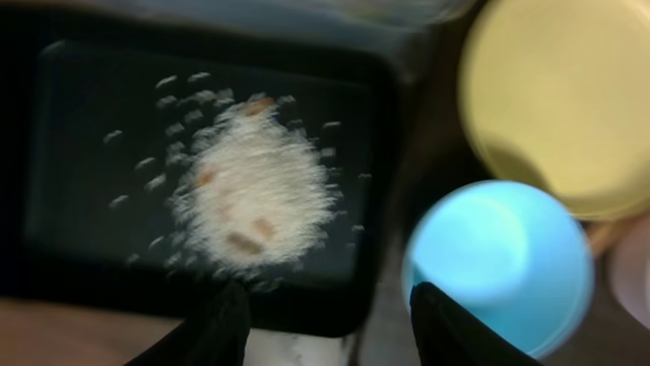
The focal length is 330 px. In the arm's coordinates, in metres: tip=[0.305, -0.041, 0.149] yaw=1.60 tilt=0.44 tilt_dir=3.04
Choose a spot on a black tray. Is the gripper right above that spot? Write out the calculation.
Black tray: at (86, 61)
Going straight down, the gripper lands at: (314, 223)
Gap right in the picture: about -0.168 m
Gap up in the picture: about 0.119 m
Picture right, in the arm's axes = (cos(yaw), sin(yaw)) = (cos(1.60), sin(1.60)) = (-0.029, 1.000)
Picture up, in the arm's axes = (-sin(yaw), cos(yaw)) = (-1.000, -0.029)
Move = gap right * picture right + gap up * picture up = -0.168 * (-0.029, 1.000) + 0.119 * (-1.000, -0.029) = (-0.114, -0.171) m
New position = tip + move = (0.305, -0.041) + (-0.114, -0.171) = (0.191, -0.212) m
Length of the move = sqrt((-0.114)^2 + (-0.171)^2) = 0.206 m
Lined up (within 0.02 m)? 0.206 >= 0.02, so no
